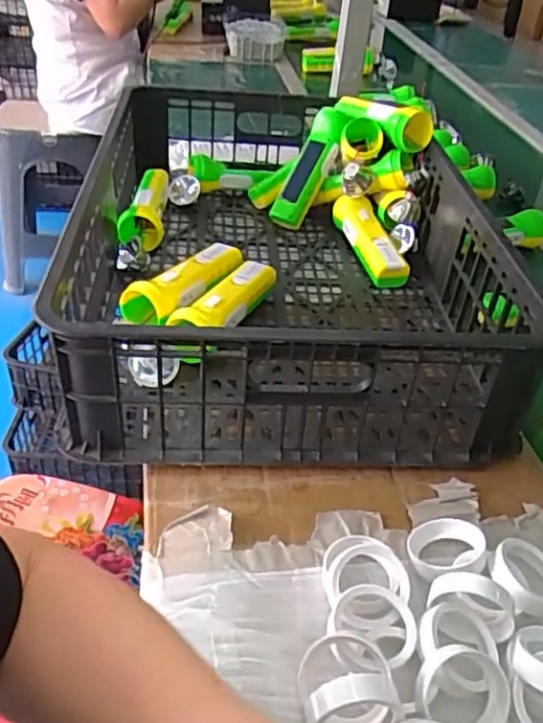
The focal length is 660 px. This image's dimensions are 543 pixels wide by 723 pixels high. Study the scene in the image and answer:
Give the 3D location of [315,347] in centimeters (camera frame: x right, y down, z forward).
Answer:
(3.1, -1.0, 45.9)

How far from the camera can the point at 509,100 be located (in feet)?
3.76

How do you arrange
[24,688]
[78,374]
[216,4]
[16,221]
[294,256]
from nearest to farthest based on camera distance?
1. [24,688]
2. [78,374]
3. [294,256]
4. [216,4]
5. [16,221]

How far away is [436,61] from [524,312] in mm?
888

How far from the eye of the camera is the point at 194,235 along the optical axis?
2.568 feet

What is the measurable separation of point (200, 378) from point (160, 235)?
206mm

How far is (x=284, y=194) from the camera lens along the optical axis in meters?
0.81

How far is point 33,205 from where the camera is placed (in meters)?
1.78

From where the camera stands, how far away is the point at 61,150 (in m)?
1.41

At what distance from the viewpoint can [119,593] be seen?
0.32 m

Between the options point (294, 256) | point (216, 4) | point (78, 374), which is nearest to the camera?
point (78, 374)

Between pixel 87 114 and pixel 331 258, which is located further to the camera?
pixel 87 114

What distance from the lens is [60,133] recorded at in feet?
4.50

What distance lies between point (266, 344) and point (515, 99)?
3.118 ft

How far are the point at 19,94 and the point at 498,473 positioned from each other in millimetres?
1356

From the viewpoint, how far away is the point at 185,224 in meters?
0.80

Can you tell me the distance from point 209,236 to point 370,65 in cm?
59.2

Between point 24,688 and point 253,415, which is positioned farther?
point 253,415

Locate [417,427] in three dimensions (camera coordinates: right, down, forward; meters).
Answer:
(0.126, 0.057, 0.567)

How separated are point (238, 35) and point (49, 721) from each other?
3.566ft

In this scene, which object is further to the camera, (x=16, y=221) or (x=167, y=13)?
(x=16, y=221)

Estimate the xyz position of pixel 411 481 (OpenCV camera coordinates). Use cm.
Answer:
(11.2, 9.6, 52.5)

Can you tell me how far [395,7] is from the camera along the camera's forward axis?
133.4 centimetres
